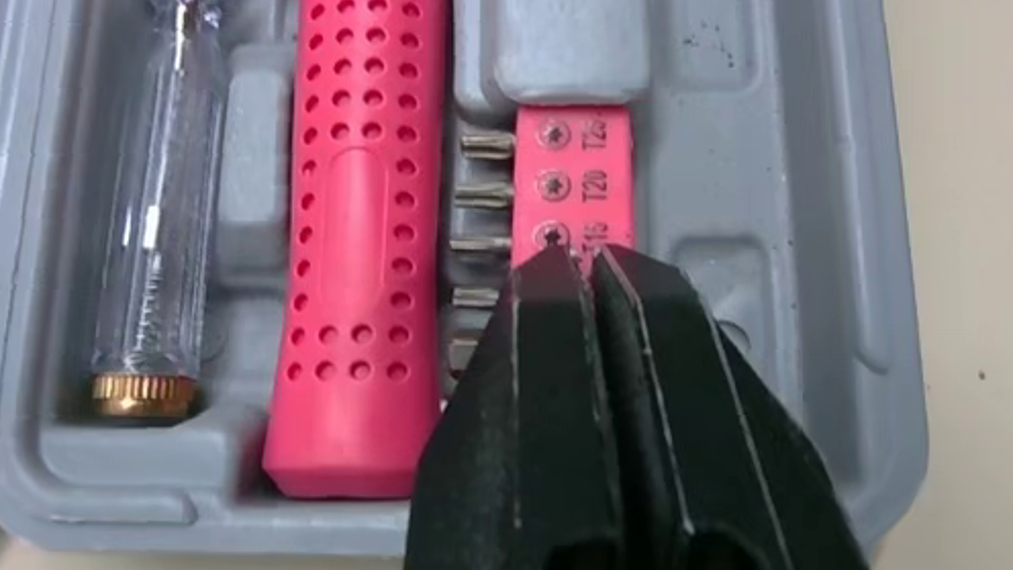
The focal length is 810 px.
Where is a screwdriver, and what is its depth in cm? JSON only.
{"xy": [356, 399], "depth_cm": 9.9}
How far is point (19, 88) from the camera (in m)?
0.10
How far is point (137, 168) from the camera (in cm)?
11.1
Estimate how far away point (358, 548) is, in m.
0.10
